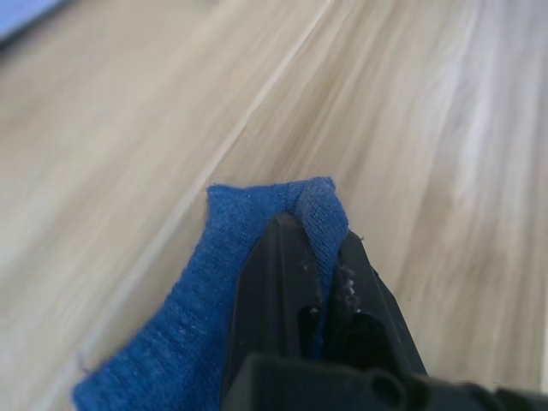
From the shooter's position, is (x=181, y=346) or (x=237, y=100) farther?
(x=237, y=100)

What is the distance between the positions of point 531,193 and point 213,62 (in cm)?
14.8

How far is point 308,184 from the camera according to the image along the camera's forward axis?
4.03 inches

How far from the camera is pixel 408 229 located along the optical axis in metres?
0.128

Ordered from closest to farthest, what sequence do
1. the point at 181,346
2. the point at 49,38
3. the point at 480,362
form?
the point at 181,346 < the point at 480,362 < the point at 49,38

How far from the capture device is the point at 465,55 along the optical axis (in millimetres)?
175

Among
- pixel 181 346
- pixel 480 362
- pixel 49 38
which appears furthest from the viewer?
pixel 49 38

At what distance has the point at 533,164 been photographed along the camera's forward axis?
143 mm

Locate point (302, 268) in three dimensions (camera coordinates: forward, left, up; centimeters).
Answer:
(6.7, -0.6, -1.2)

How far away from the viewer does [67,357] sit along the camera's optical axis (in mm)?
90

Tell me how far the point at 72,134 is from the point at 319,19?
0.436 feet

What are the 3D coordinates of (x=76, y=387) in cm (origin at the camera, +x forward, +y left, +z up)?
(7.4, 4.3, -4.0)

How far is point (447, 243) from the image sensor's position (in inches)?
4.95

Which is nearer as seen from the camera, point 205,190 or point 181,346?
point 181,346

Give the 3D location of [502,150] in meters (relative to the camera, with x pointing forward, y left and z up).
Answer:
(0.147, -0.102, 0.025)

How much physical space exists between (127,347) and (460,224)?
121 mm

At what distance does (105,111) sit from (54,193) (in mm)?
40

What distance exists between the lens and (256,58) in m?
0.159

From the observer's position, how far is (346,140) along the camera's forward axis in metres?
0.146

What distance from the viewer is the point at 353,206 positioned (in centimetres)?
13.1

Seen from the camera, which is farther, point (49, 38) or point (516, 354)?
point (49, 38)

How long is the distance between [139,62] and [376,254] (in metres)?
0.130

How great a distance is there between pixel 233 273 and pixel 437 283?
7.6cm
